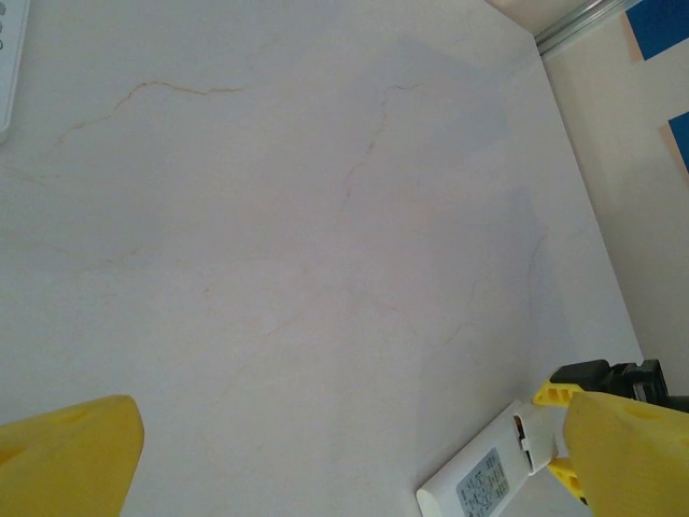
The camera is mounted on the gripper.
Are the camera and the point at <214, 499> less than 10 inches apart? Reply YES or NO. YES
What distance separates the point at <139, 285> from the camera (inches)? The depth at the point at <139, 285> is 8.5 inches.
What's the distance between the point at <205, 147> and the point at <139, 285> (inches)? The segment joining the point at <205, 147> and the point at <139, 285> has a length of 3.9 inches.
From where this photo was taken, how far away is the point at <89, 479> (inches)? The distance from the camera to the point at <89, 479> comes out to 3.0 inches.
